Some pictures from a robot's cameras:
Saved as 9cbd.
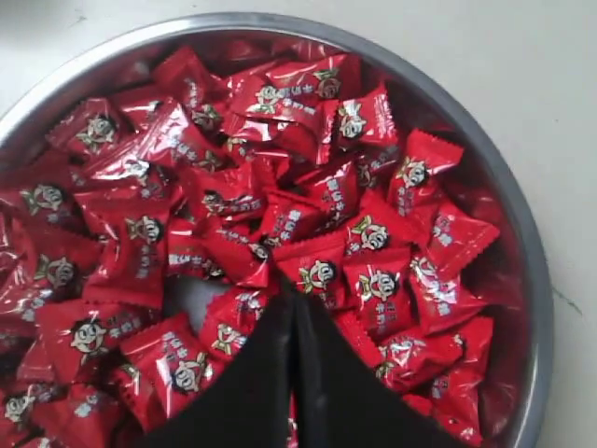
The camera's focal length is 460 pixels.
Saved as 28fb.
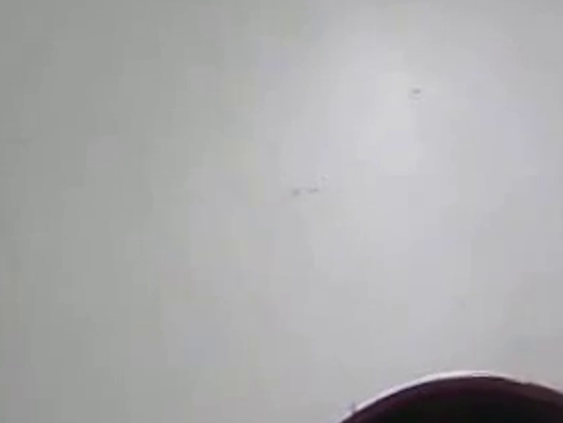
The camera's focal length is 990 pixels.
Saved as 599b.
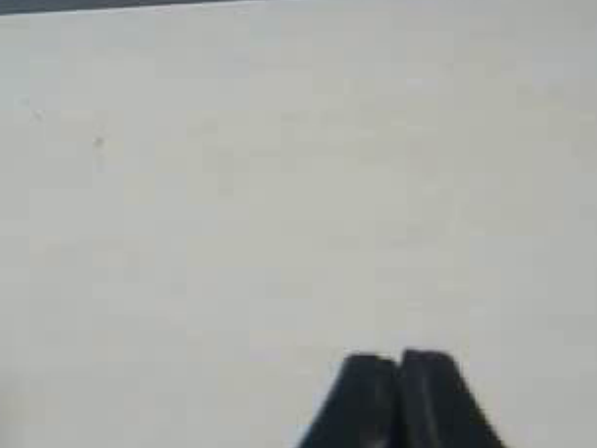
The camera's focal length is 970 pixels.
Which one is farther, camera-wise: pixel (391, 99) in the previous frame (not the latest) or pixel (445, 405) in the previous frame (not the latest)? Pixel (391, 99) in the previous frame (not the latest)
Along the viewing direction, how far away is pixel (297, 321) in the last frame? 401 millimetres
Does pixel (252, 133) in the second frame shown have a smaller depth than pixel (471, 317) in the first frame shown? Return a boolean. False
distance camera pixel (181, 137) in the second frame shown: 291 millimetres
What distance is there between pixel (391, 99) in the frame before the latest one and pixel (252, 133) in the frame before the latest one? 40 millimetres
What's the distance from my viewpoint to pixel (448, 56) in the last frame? 584 millimetres
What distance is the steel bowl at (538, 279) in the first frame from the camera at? 169 millimetres
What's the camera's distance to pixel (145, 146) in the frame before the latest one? 294 millimetres
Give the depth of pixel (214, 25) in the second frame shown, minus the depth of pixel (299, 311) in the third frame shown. -99 millimetres
